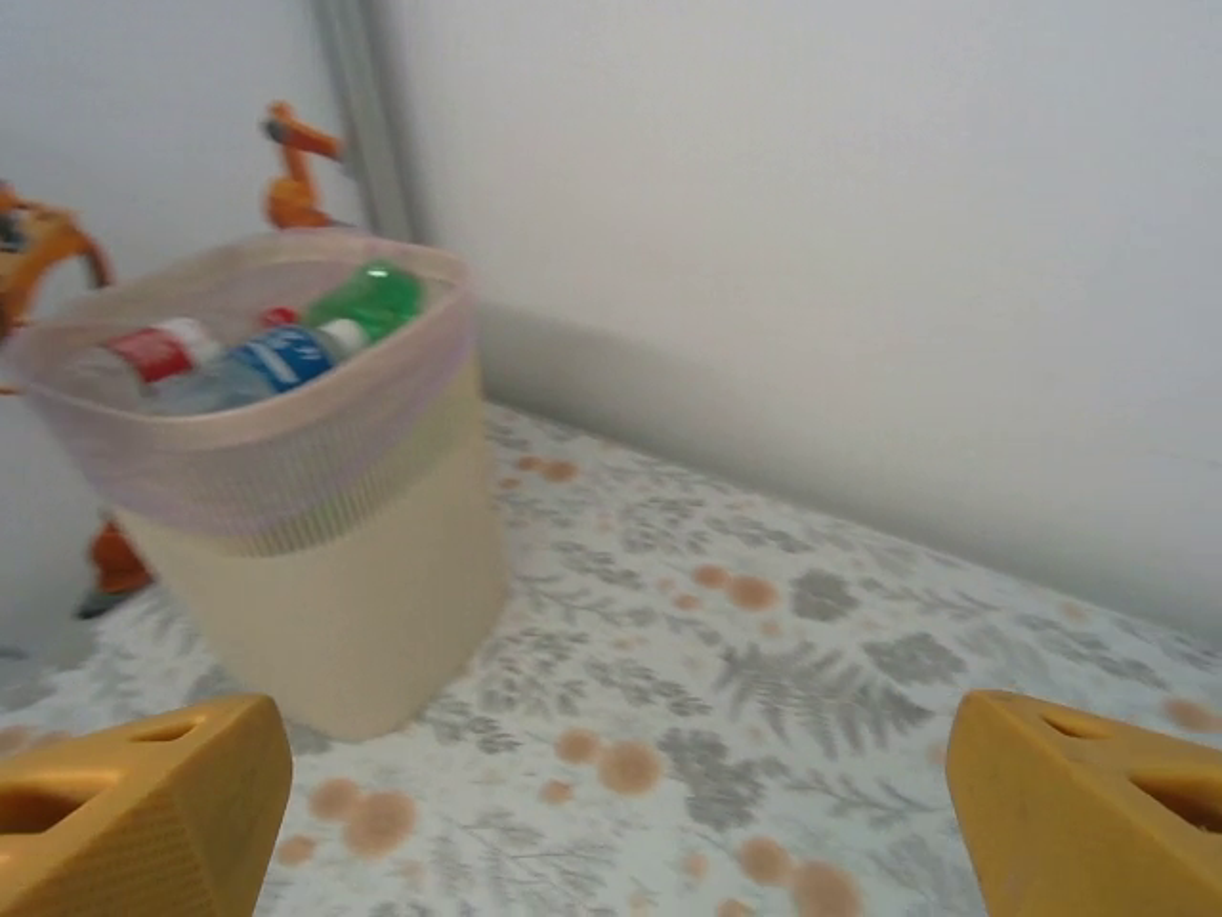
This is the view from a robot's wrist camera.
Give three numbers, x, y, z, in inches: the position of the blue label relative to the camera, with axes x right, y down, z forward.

(-8.0, -2.5, 18.3)

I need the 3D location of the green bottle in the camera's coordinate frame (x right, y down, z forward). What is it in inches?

(-6.6, -4.5, 21.3)

